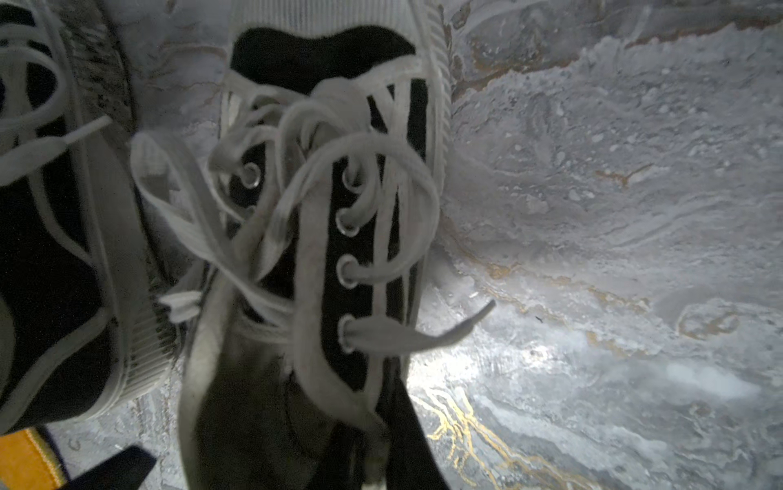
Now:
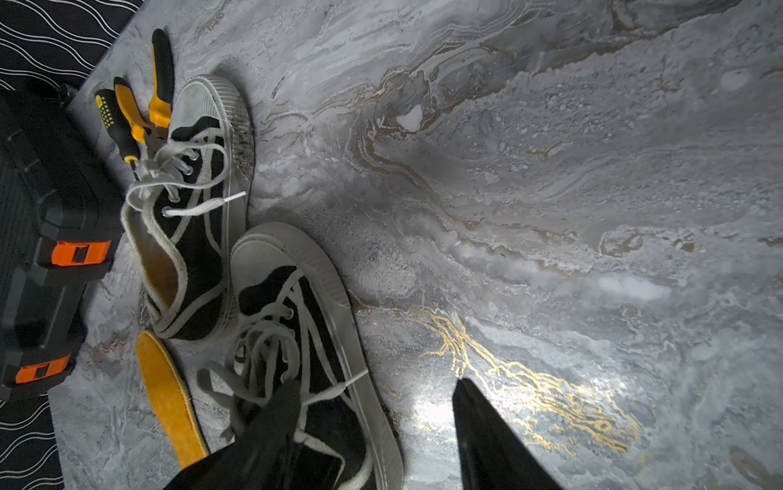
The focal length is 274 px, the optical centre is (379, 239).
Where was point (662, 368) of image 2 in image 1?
[726, 479]
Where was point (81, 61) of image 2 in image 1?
out of view
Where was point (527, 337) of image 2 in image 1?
[557, 428]
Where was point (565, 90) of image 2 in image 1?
[672, 81]
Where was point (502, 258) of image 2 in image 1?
[537, 323]
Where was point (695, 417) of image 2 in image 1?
out of view
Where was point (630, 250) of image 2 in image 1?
[718, 333]
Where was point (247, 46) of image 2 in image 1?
out of view
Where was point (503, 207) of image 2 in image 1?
[549, 251]
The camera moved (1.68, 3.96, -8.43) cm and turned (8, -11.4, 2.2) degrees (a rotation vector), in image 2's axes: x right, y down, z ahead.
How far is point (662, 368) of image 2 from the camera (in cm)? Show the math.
Match in image 1: (726, 479)
Lens distortion: small, but non-square pixels can throw off triangulation
Depth ≈ 16.1 cm
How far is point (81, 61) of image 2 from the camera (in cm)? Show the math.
Match in image 1: out of view, so can't triangulate
Depth ≈ 44.4 cm
